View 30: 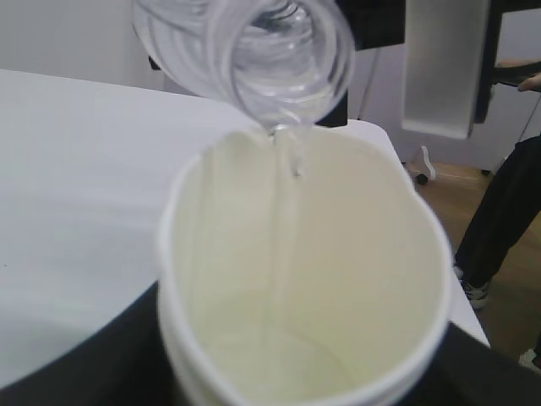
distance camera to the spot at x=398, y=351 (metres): 0.09
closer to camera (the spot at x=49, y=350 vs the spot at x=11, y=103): spot at x=49, y=350
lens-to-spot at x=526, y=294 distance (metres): 1.25
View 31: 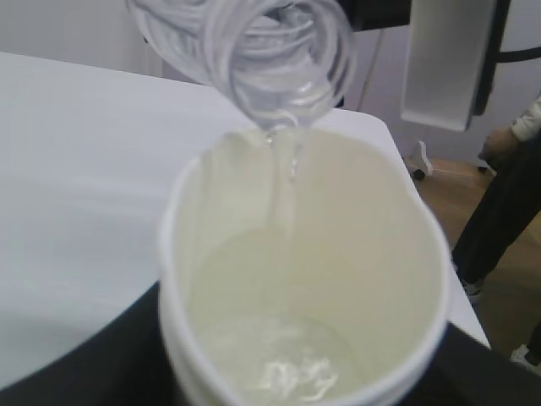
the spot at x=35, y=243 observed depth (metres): 0.24
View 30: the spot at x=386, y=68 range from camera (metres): 1.43
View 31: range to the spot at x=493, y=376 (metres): 0.07
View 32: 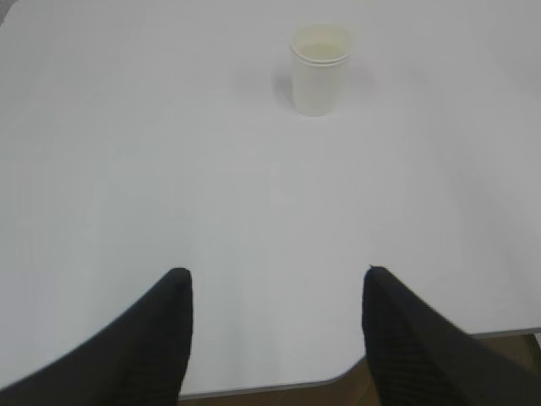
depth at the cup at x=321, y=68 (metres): 0.43
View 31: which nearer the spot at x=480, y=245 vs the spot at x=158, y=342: spot at x=158, y=342
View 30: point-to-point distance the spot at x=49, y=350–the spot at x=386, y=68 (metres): 1.42
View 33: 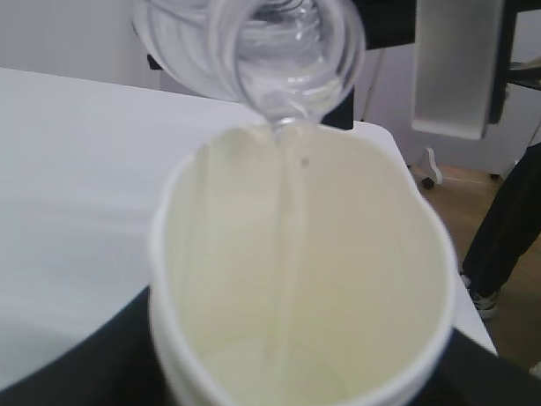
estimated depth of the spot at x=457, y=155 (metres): 1.72
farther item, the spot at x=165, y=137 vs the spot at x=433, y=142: spot at x=433, y=142
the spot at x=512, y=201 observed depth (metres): 1.07
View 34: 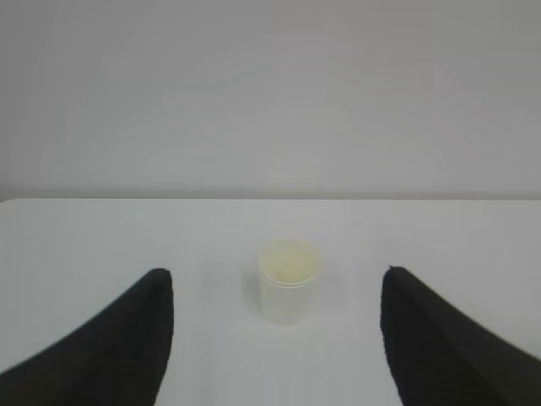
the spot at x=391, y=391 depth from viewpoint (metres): 0.43
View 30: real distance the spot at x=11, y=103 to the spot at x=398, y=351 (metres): 0.43
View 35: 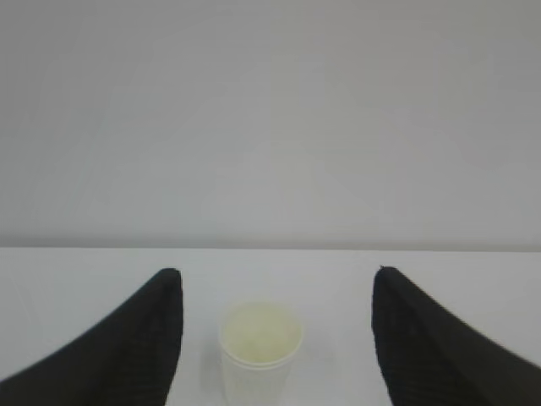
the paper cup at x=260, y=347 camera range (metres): 0.38
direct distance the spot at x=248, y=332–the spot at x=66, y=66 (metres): 0.35
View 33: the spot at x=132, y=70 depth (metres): 1.19
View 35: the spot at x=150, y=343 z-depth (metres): 0.09
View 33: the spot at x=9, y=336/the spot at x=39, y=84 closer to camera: spot at x=9, y=336
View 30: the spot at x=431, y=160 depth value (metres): 1.73
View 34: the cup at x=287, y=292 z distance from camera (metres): 0.45
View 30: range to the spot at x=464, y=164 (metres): 1.76
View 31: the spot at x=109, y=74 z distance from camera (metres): 0.46
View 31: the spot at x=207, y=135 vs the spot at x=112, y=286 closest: spot at x=112, y=286
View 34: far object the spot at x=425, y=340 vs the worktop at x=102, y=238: worktop at x=102, y=238
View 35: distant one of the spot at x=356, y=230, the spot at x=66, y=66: spot at x=356, y=230
